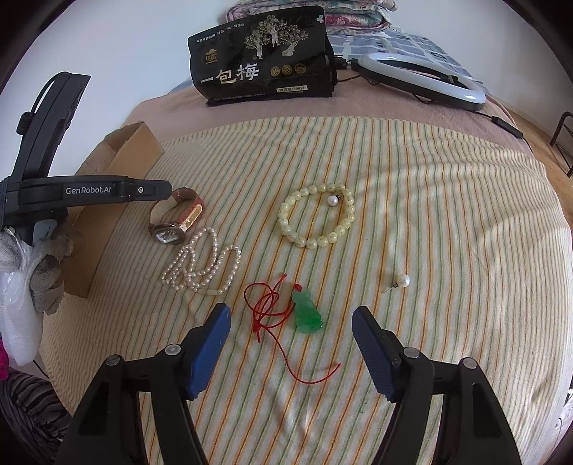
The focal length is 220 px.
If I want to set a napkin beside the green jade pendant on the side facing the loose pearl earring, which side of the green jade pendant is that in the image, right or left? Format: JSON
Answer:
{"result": "right"}
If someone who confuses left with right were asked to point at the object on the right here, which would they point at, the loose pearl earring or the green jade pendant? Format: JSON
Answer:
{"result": "the green jade pendant"}
